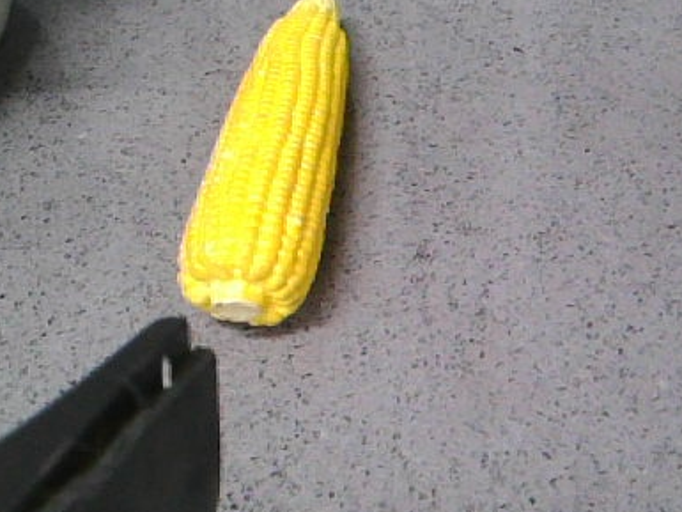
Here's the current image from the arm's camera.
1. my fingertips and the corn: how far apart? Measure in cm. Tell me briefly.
The corn is located 21.0 cm from the end effector's fingertips.
